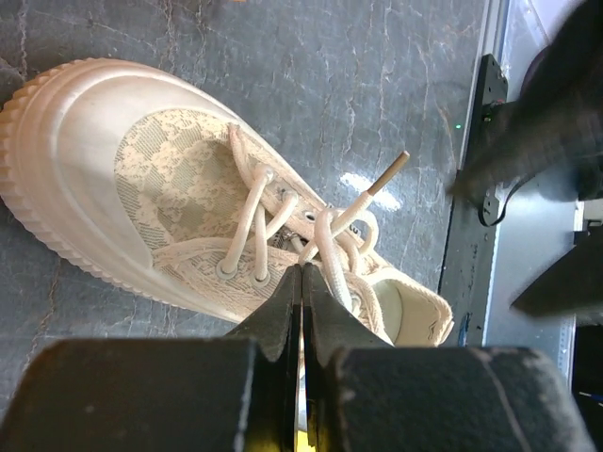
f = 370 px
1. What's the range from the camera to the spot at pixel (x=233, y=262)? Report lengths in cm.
15.5 centimetres
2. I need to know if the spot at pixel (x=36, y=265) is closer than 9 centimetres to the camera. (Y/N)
N
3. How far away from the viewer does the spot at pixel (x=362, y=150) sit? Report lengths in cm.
30.5 centimetres
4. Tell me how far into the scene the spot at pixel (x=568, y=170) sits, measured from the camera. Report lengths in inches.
29.3 inches
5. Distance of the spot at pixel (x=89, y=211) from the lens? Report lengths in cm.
12.5 centimetres
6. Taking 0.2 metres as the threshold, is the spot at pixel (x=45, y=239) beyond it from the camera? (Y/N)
N
